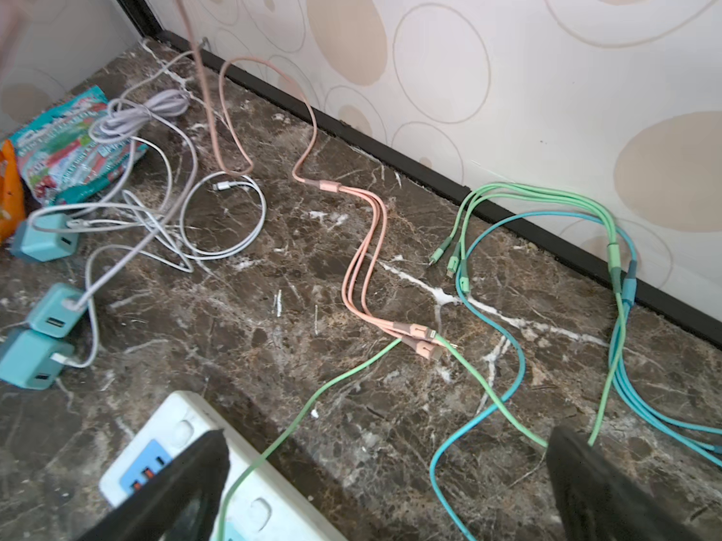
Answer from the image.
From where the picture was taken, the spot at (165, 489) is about 76 mm away.
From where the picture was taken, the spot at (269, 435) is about 284 mm away.
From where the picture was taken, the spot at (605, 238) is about 300 mm away.
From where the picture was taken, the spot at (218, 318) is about 331 mm away.
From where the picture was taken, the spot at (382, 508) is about 251 mm away.
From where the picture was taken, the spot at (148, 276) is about 361 mm away.
